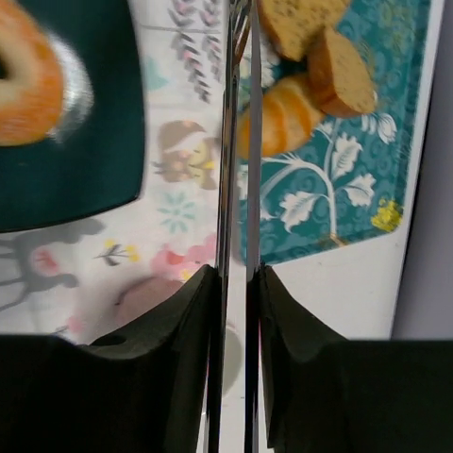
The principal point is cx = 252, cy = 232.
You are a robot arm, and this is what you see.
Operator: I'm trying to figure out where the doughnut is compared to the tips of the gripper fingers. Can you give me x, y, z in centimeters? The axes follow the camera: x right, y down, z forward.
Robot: (-13.9, -9.0, 7.1)
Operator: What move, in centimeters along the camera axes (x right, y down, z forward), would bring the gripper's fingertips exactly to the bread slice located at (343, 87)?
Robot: (8.7, -14.6, 17.9)
